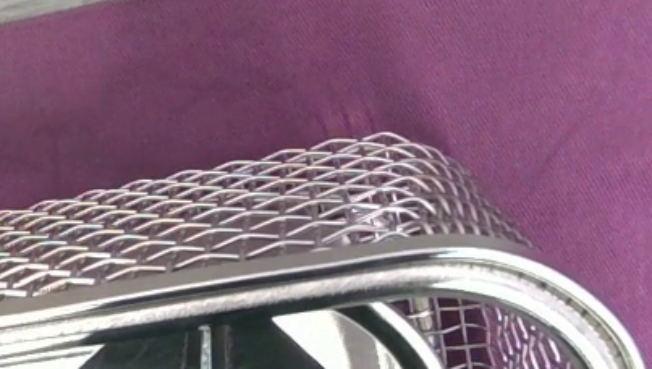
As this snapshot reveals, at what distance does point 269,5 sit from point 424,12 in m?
0.030

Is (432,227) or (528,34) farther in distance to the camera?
(528,34)

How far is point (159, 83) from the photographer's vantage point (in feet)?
0.460

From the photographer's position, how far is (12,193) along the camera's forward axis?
146 millimetres

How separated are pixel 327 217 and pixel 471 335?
6.9 cm

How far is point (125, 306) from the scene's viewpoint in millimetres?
84

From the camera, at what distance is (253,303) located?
84 mm

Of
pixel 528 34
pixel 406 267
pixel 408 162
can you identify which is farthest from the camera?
pixel 528 34

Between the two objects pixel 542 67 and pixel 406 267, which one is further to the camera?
pixel 542 67

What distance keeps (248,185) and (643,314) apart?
97mm

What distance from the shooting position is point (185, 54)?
139 millimetres

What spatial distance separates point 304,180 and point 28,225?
0.173ft

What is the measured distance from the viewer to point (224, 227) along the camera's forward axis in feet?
0.337

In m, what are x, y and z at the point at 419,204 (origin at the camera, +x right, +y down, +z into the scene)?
(0.013, 0.003, 0.100)

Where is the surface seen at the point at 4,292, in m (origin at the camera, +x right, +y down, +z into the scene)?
(-0.045, 0.015, 0.093)

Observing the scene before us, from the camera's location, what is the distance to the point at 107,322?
84mm

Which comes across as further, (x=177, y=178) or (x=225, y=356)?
(x=177, y=178)

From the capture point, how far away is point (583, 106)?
147 mm

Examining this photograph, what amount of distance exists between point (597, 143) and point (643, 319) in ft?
0.144

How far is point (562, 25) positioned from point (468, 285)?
0.078 metres

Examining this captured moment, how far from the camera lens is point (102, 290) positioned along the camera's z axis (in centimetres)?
8.6

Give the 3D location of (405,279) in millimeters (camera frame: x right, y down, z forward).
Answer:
(9, 11, 83)

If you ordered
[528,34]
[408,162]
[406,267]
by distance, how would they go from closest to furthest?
[406,267]
[408,162]
[528,34]
